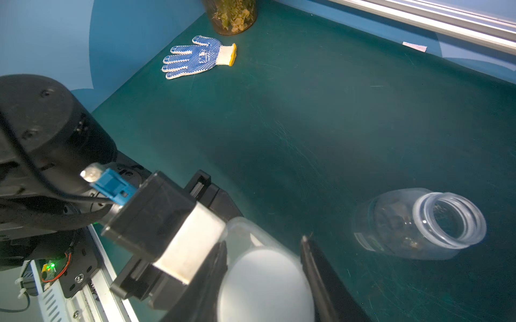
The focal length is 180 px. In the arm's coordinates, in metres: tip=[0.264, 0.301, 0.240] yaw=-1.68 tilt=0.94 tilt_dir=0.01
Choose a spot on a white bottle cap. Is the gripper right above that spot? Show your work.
White bottle cap: at (265, 290)
Going straight down, the gripper lands at: (259, 253)
Gap right in the picture ≈ 0.005 m
Gap up in the picture ≈ -0.011 m
Picture right, in the arm's axes = (cos(yaw), sin(yaw)) = (cos(-1.68), sin(-1.68)) = (-0.109, -0.994)
Picture up, in the arm's axes = (-sin(yaw), cos(yaw)) = (0.994, -0.109)
Move = gap right × picture right + gap up × picture up = 0.005 × (-0.109, -0.994) + (-0.011) × (0.994, -0.109) = (-0.011, -0.004) m
New position = tip + move = (0.264, 0.301) + (-0.011, -0.004) = (0.253, 0.297) m
Length of the move = √((-0.011)² + (-0.004)²) = 0.012 m
Lined up (within 0.02 m)? 0.012 < 0.02, so yes
